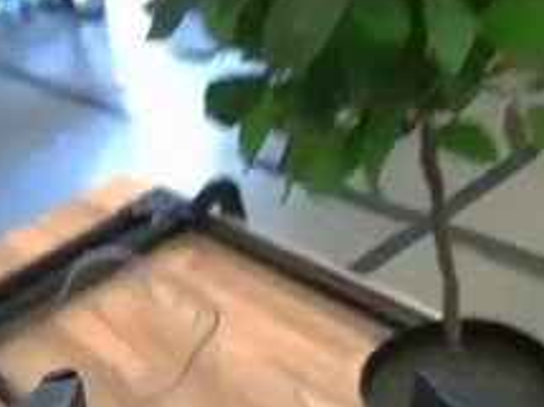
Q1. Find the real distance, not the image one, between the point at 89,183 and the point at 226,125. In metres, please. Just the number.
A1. 2.564

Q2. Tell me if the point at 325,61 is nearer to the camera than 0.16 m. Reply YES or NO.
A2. NO

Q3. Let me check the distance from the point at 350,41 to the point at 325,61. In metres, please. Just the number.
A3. 0.022

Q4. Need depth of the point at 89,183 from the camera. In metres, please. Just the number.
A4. 2.876

